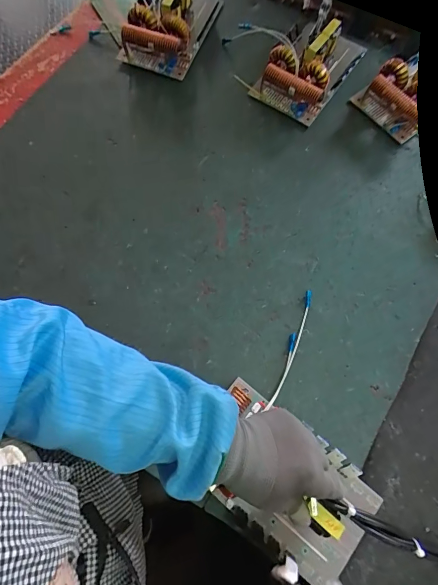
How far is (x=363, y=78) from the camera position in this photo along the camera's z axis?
2.165 feet

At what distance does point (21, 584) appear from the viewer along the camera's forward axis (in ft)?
0.56

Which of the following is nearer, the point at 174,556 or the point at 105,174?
the point at 105,174

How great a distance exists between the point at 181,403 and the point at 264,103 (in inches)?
21.06

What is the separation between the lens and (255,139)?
57.7cm

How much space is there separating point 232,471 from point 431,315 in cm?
38.5

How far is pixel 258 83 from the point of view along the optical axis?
615 millimetres

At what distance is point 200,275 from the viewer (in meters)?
0.51

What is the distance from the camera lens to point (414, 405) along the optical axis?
18.37 inches

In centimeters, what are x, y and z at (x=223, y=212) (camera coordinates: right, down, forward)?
(0.7, -12.2, 54.2)

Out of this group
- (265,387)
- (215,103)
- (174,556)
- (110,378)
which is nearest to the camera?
(110,378)

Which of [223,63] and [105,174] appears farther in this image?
[223,63]

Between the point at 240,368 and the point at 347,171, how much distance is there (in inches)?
14.83

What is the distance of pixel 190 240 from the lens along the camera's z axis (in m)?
0.52

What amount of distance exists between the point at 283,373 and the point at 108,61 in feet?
1.87

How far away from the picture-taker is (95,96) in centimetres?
58.8

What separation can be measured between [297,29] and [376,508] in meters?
0.78

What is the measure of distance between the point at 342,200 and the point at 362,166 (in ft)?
0.30

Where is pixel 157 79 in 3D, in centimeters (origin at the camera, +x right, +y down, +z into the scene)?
(-10.3, -35.6, 59.6)

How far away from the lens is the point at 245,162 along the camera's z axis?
567 millimetres

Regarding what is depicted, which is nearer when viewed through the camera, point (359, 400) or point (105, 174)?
point (359, 400)

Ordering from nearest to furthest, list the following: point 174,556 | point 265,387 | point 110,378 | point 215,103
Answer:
point 110,378 < point 265,387 < point 215,103 < point 174,556

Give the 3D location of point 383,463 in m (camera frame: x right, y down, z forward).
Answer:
(0.205, 0.213, 0.437)
